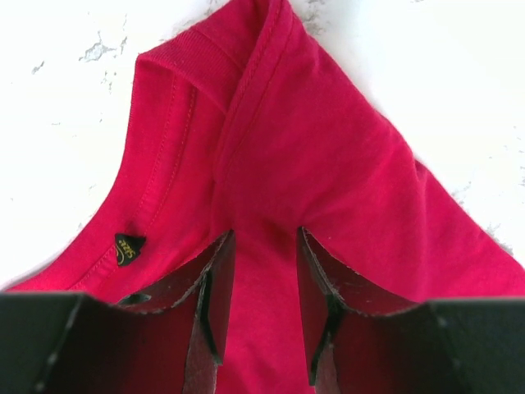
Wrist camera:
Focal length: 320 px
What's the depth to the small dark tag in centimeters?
14.3

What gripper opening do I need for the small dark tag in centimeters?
1.0

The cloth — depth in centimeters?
13.4

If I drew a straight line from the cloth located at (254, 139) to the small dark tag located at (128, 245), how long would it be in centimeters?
7.3

